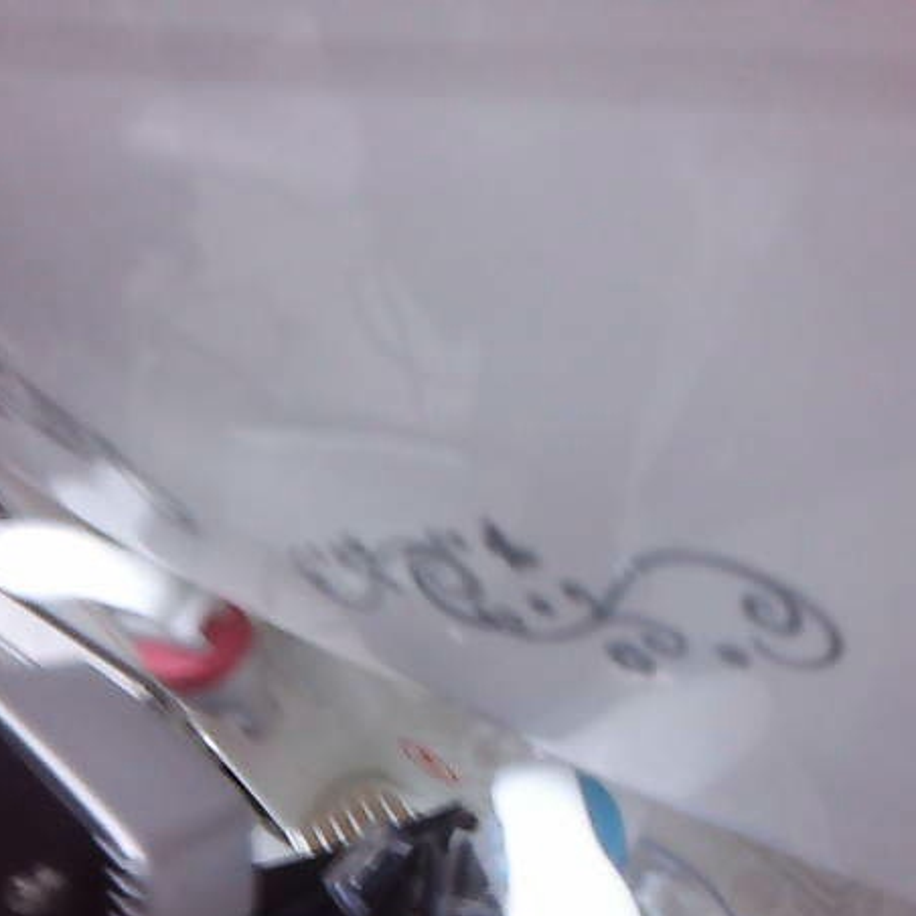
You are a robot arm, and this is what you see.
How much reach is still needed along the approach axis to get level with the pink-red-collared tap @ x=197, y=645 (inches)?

Something like 3.9 in.

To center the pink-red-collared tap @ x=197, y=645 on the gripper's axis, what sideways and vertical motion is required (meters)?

Move the gripper 0.068 m to the left and 0.062 m down.

